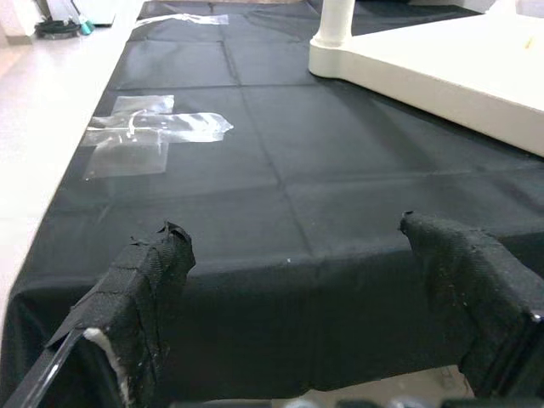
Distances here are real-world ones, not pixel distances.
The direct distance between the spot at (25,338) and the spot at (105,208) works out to 9.1 centimeters.
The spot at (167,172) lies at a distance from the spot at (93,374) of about 22.6 centimeters.
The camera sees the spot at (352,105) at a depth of 38.4 centimeters.
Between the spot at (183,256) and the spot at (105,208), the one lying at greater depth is the spot at (105,208).
